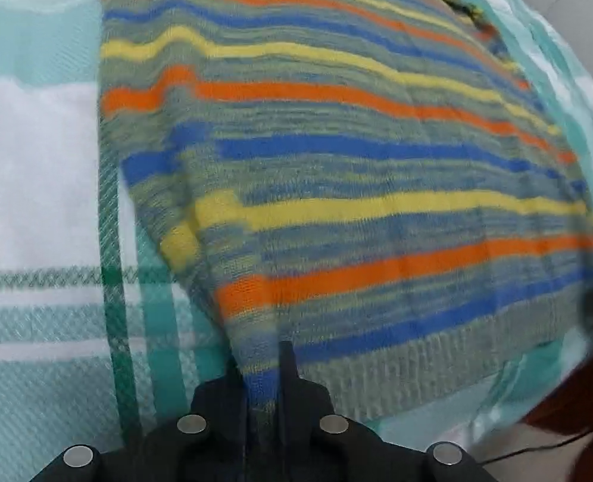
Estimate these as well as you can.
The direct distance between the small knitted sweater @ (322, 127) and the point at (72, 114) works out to 9.8 centimeters.
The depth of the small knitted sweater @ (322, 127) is 14.4 centimeters.
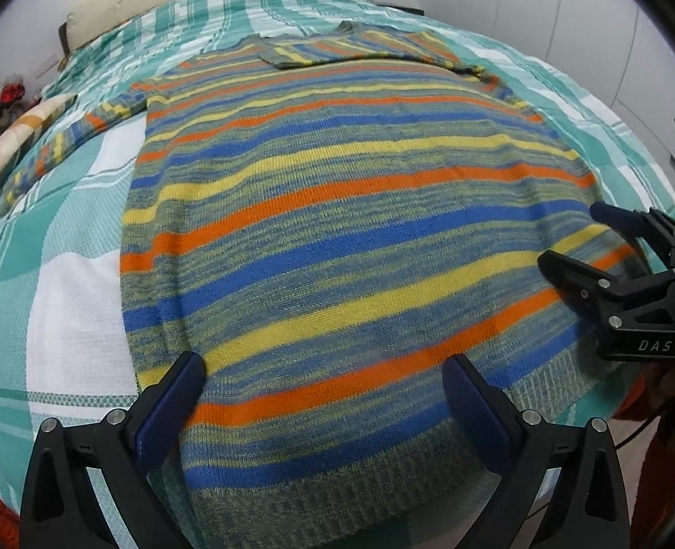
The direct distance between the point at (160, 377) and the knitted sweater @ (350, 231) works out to 9.7 centimeters.
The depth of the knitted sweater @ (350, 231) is 11.2 centimeters.
